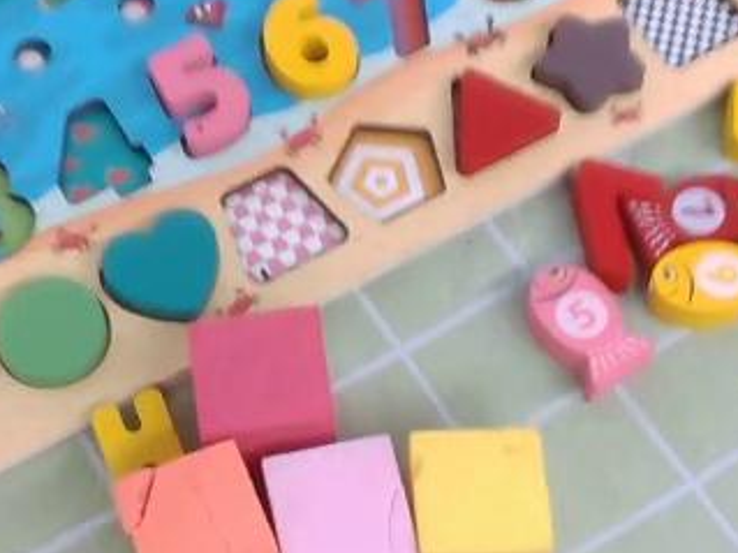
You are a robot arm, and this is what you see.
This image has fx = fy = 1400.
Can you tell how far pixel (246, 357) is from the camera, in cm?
39.8
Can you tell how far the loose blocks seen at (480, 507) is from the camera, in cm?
37.5
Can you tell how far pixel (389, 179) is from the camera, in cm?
47.1
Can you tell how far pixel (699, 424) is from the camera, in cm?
43.0
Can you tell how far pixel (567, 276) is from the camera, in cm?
44.1
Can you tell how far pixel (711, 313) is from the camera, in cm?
43.6
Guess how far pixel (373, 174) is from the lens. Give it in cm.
47.2
